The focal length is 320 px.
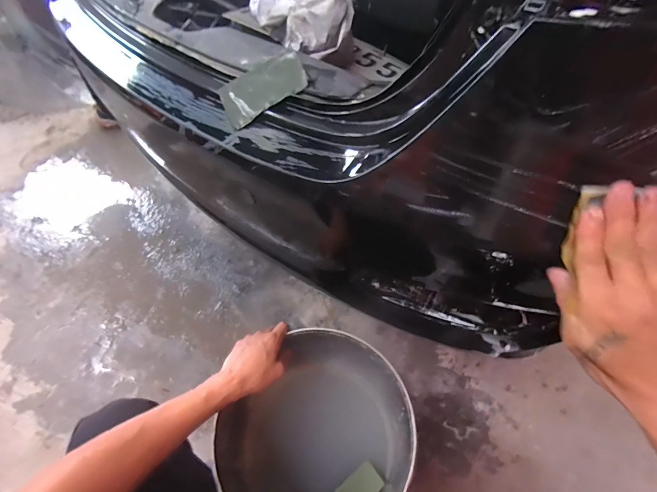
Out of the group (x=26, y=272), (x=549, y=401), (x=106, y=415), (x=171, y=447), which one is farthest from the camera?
(x=26, y=272)

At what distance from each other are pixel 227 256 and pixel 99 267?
0.42m

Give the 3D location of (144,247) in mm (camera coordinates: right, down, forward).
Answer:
(-644, 6, 1121)

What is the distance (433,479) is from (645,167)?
772mm

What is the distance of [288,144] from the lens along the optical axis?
0.40m

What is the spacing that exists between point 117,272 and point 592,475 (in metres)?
1.40

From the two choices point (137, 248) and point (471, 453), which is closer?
point (471, 453)

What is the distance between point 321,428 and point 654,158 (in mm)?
638

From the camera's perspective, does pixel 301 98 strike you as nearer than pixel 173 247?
Yes

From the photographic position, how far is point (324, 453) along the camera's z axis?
0.62 m

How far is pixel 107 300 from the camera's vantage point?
1.01 m

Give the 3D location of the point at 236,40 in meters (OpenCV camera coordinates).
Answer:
(-0.140, -0.313, 0.489)

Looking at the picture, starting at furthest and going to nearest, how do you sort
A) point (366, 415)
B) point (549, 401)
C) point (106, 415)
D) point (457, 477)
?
point (549, 401) → point (457, 477) → point (366, 415) → point (106, 415)

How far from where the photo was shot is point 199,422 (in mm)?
426

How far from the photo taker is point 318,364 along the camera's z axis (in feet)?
2.23

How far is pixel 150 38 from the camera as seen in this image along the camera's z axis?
0.53 m

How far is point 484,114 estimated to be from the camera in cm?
27.6

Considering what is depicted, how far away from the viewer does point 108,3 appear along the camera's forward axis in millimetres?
630

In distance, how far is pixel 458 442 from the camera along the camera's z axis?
2.544 feet

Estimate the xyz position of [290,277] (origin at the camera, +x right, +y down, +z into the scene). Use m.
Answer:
(-0.124, 0.105, 1.055)

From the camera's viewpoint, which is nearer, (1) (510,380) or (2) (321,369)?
(2) (321,369)

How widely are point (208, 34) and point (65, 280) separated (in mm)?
983

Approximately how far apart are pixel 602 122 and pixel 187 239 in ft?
3.77
